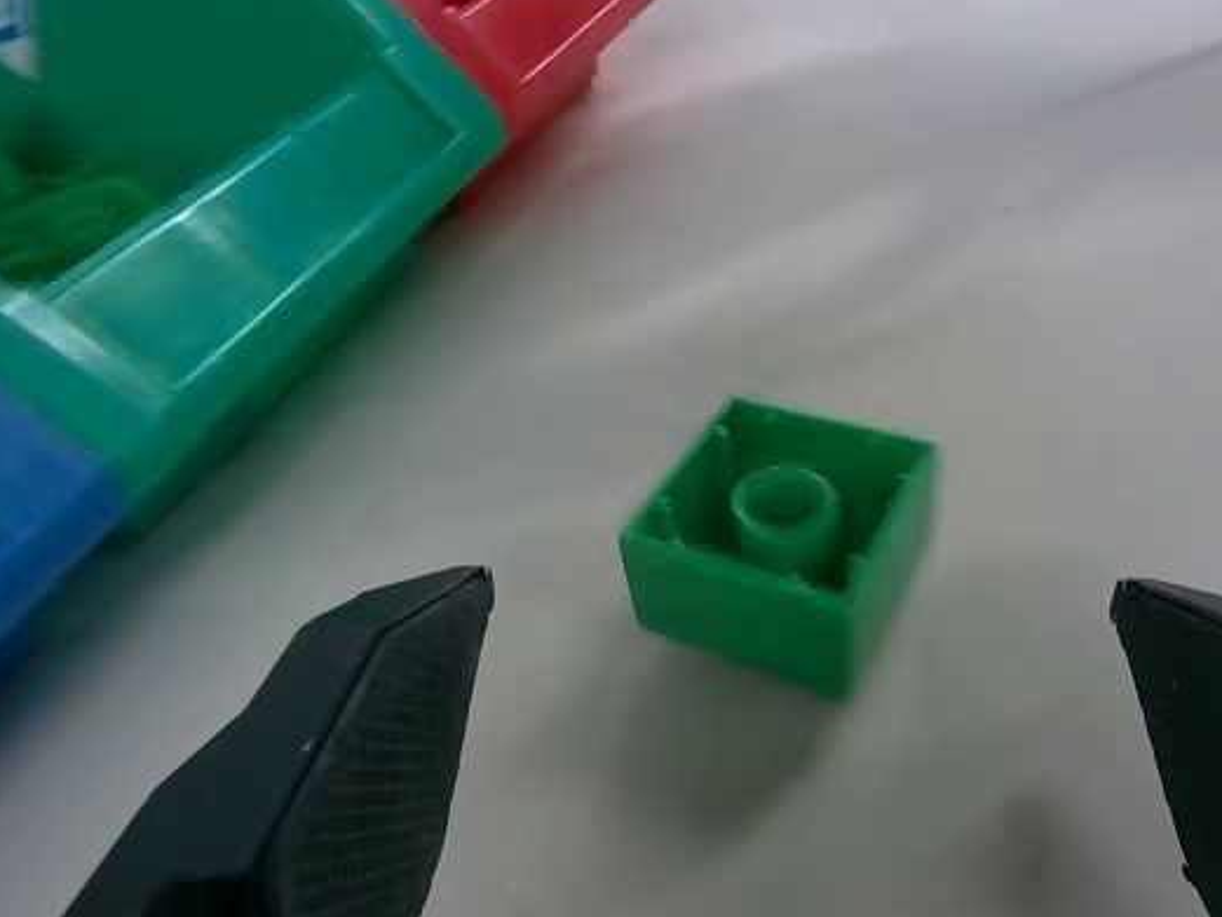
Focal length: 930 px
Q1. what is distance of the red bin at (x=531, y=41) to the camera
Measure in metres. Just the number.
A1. 0.217

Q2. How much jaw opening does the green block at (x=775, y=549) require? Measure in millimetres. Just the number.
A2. 37

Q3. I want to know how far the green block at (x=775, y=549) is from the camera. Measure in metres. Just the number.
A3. 0.121

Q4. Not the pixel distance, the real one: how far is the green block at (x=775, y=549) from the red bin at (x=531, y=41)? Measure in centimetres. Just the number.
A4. 16.3

